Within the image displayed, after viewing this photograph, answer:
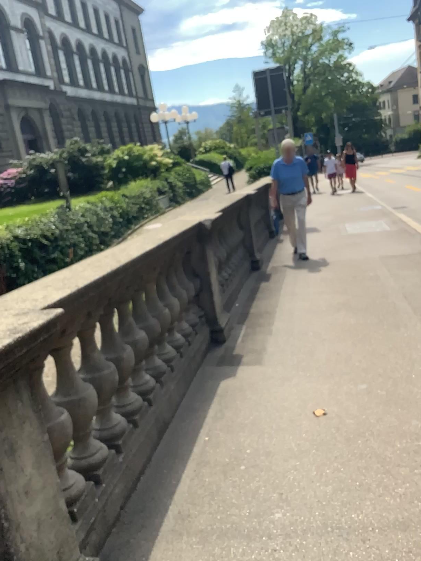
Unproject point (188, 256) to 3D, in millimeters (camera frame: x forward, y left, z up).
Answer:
(4271, 170, 180)

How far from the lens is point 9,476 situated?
157 cm

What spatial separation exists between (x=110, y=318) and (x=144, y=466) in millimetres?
755

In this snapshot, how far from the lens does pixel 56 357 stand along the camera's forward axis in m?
2.15

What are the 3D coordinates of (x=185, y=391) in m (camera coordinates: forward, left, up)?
(3.66, 0.16, -0.73)

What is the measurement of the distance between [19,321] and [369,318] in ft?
11.5

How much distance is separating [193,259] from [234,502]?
2.30m

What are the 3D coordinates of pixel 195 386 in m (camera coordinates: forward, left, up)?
(3.74, 0.10, -0.71)

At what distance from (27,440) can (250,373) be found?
2.35 meters

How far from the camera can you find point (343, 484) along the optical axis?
2.44m

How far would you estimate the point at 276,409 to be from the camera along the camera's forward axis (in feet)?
10.7

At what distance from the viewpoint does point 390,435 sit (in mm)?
2804

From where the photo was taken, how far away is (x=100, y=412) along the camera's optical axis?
8.50 feet

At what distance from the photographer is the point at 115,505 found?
2.39 m

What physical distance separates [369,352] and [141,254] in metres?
1.88

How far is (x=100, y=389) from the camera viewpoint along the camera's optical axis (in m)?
2.56

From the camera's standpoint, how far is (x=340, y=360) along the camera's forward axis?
3.86 m

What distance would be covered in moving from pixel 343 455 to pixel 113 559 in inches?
46.3
